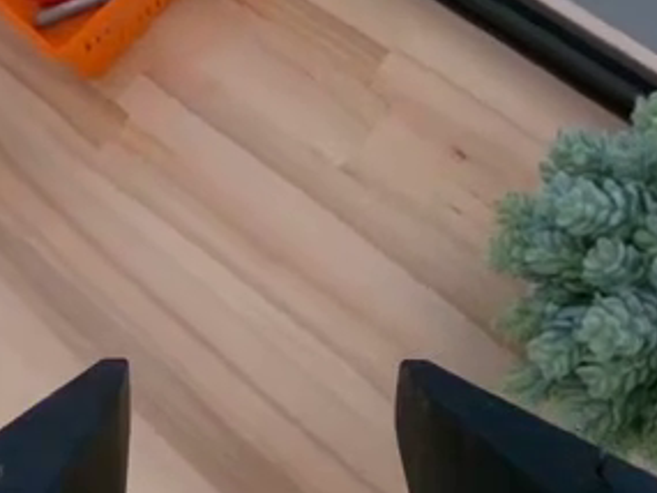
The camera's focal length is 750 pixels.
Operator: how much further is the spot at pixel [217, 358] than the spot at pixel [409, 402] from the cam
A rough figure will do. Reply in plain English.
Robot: Around 272 mm, I think.
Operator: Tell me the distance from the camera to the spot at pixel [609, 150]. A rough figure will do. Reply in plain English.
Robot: It's about 291 mm away.
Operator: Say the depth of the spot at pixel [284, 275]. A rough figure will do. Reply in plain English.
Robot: Roughly 389 mm from the viewpoint.
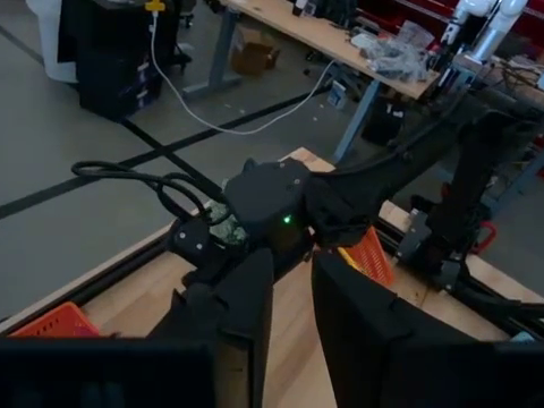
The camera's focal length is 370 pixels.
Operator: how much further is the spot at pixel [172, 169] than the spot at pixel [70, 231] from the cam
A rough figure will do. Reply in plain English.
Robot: Around 597 mm, I think.
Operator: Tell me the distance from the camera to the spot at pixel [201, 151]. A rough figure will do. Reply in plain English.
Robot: It's about 2375 mm away.
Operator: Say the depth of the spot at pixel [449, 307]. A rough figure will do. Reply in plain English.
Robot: Roughly 706 mm from the viewpoint.
